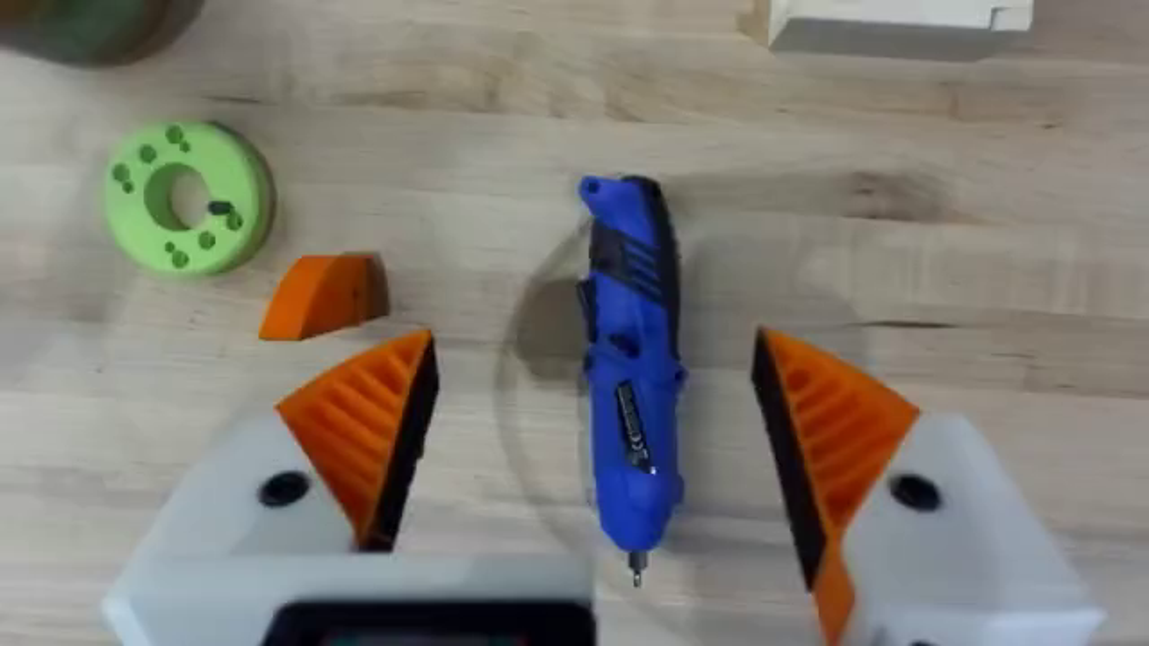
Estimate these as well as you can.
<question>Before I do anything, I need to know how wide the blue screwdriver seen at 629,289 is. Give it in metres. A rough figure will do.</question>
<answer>The breadth of the blue screwdriver seen at 629,289 is about 0.05 m.</answer>
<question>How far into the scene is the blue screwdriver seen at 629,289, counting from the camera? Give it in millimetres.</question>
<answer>The blue screwdriver seen at 629,289 appears at a camera distance of 341 mm.</answer>
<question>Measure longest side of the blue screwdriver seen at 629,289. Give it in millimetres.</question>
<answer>Based on the photo, the length of the blue screwdriver seen at 629,289 is estimated at 213 mm.</answer>
